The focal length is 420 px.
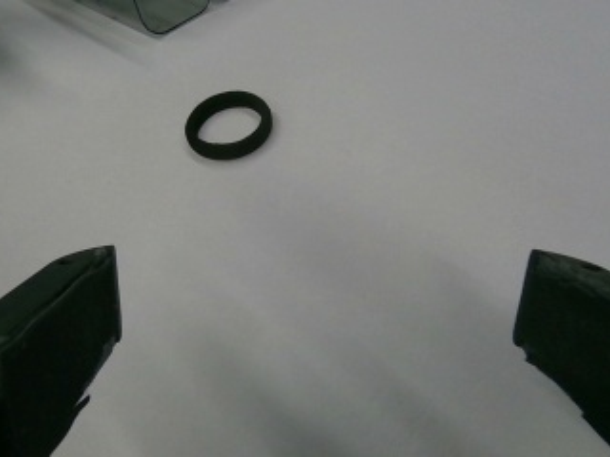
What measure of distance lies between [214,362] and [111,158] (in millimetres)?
127

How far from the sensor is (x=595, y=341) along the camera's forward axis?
0.239ft

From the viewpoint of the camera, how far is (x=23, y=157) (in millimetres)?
213

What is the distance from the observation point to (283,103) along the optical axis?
0.734ft

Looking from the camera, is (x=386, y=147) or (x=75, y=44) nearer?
(x=386, y=147)

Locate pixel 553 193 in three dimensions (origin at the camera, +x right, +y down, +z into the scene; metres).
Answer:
(0.098, -0.014, 0.172)

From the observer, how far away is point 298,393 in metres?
0.130

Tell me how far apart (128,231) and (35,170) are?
7.8 centimetres

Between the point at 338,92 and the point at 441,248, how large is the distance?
0.110 metres

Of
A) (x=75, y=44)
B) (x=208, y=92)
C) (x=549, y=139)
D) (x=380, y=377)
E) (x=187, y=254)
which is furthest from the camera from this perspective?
(x=75, y=44)

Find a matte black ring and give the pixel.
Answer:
[227, 122]

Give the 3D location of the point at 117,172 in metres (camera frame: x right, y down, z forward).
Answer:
(-0.094, -0.028, 0.200)

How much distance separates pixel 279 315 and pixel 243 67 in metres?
0.167

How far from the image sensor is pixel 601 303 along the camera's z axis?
7.1cm

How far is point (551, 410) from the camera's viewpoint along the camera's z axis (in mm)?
123

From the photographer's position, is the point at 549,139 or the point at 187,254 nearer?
the point at 187,254

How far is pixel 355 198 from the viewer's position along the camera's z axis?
17.8cm

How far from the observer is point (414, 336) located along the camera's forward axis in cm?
13.9
